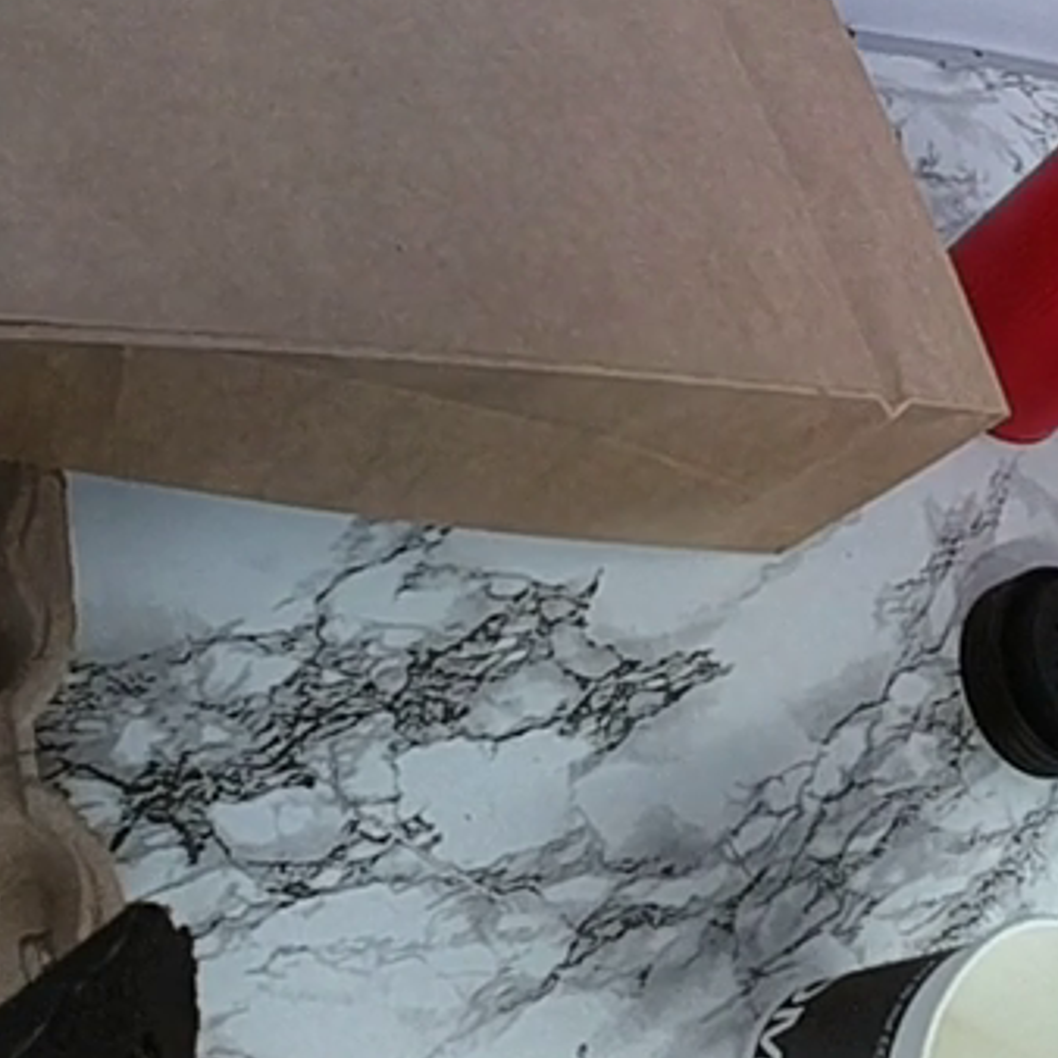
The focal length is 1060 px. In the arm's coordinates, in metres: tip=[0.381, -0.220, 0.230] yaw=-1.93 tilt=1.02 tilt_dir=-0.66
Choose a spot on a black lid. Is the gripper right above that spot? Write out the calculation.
Black lid: pixel (1056, 652)
Spot straight below the gripper: (311, 963)
Gap right in the picture ≈ 0.275 m
Gap up in the picture ≈ 0.115 m
Picture right, in the arm's axes = (cos(yaw), sin(yaw)) = (cos(-1.93), sin(-1.93)) = (-0.352, -0.936)
Picture up, in the arm's axes = (-sin(yaw), cos(yaw)) = (0.936, -0.352)
Move = gap right · picture right + gap up · picture up = 0.275 · (-0.352, -0.936) + 0.115 · (0.936, -0.352) = (0.011, -0.298) m
New position = tip + move = (0.381, -0.220) + (0.011, -0.298) = (0.392, -0.518) m
Length of the move = √(0.011² + (-0.298)²) = 0.298 m
Lined up (within 0.02 m)? 0.298 ≥ 0.02, so no
